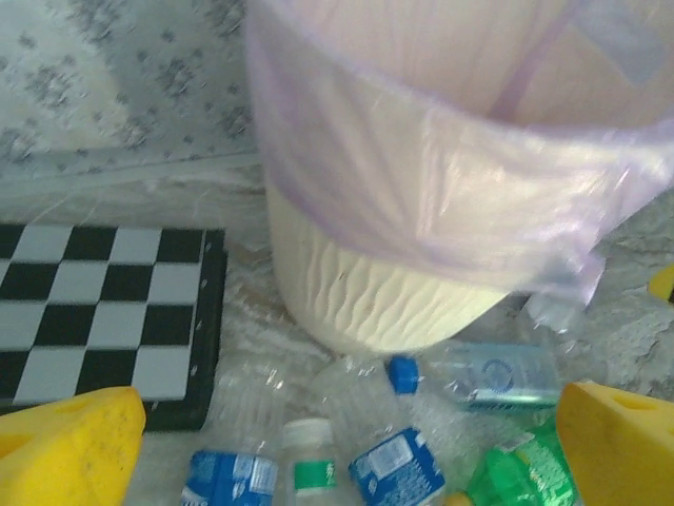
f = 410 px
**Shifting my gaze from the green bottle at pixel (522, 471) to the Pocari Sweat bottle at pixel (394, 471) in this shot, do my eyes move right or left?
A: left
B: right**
A: left

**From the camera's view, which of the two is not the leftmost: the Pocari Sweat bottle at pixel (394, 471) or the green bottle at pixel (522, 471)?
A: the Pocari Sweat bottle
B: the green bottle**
B: the green bottle

